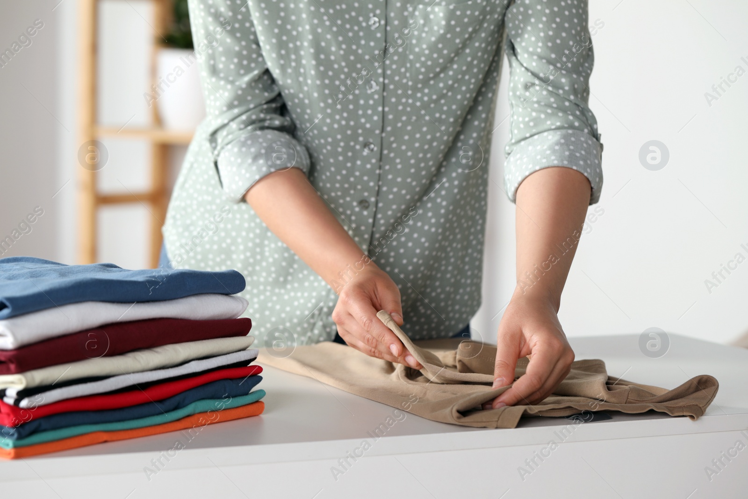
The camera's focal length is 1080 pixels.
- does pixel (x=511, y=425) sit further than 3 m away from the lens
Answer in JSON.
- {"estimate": false}
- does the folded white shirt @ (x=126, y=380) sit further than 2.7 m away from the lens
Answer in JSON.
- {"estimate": false}
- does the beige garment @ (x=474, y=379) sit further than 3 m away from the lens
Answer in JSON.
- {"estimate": false}
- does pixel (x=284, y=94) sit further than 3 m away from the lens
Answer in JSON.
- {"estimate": false}
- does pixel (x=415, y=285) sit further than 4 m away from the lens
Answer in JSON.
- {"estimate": false}
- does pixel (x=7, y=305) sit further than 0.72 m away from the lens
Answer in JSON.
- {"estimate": true}
